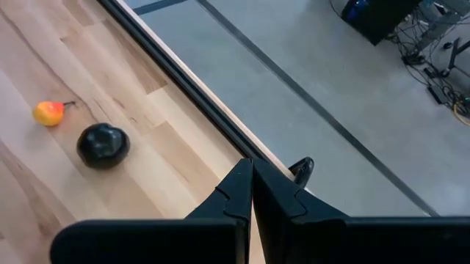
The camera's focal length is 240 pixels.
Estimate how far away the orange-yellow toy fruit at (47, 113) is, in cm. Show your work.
True size: about 3.1 cm
Edge pixels: (47, 125), (49, 101)
Size in the image = sqrt((49 - 47)^2 + (125 - 101)^2) = 24 px
Depth = focal length * true size / size in the image = 240 * 3.1 / 24 = 31.0 cm
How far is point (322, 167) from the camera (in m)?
1.457
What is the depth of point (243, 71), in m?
1.660
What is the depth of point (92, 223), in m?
0.035
